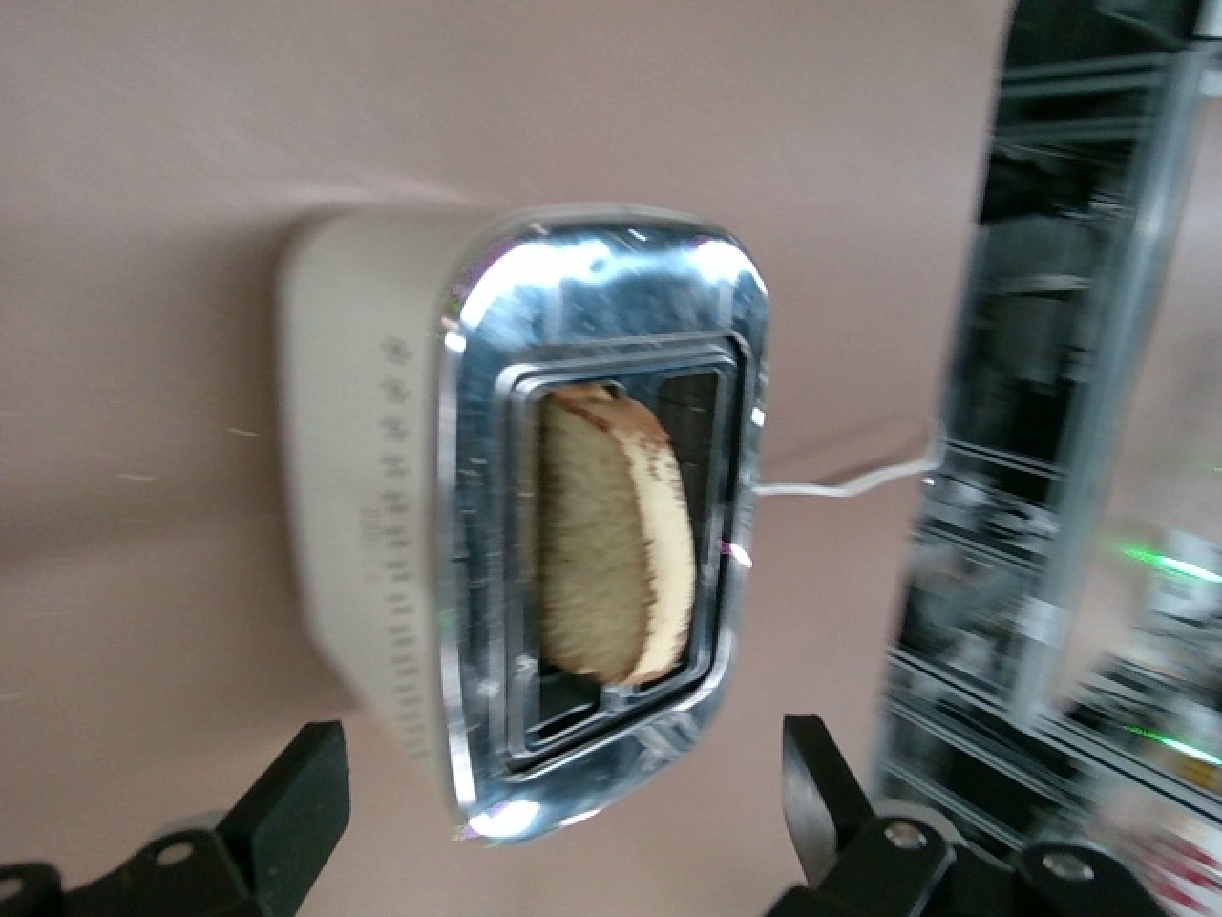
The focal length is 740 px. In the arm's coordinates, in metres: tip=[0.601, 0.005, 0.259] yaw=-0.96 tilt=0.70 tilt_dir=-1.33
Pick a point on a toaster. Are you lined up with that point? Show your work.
Toaster: pixel (413, 572)
Spot straight below the gripper: (253, 445)
Error right in the picture ≈ 0.011 m
Error up in the picture ≈ -0.009 m
Picture right, in the arm's axes = (cos(yaw), sin(yaw)) = (cos(-0.96), sin(-0.96)) = (0.574, -0.819)
Picture up, in the arm's axes = (-sin(yaw), cos(yaw)) = (0.819, 0.574)
Move = error right × picture right + error up × picture up = 0.011 × (0.574, -0.819) + (-0.009) × (0.819, 0.574) = (-0.001, -0.014) m
Goal = tip + move = (0.601, 0.005) + (-0.001, -0.014) = (0.600, -0.009) m
Length of the move = √((-0.001)² + (-0.014)²) = 0.014 m
Lined up (within 0.02 m)? 0.014 < 0.02, so yes
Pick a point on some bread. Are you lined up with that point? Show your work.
Bread: pixel (610, 535)
Spot straight below the gripper: (253, 445)
Error right in the picture ≈ 0.061 m
Error up in the picture ≈ 0.005 m, after correcting for the viewing angle (in raw pixels, the point is below the landing spot)
Picture right, in the arm's axes = (cos(yaw), sin(yaw)) = (cos(-0.96), sin(-0.96)) = (0.574, -0.819)
Picture up, in the arm's axes = (-sin(yaw), cos(yaw)) = (0.819, 0.574)
Move = error right × picture right + error up × picture up = 0.061 × (0.574, -0.819) + 0.005 × (0.819, 0.574) = (0.039, -0.047) m
Goal = tip + move = (0.601, 0.005) + (0.039, -0.047) = (0.640, -0.042) m
Length of the move = √(0.039² + (-0.047)²) = 0.061 m
Lined up (within 0.02 m)? 0.061 ≥ 0.02, so no
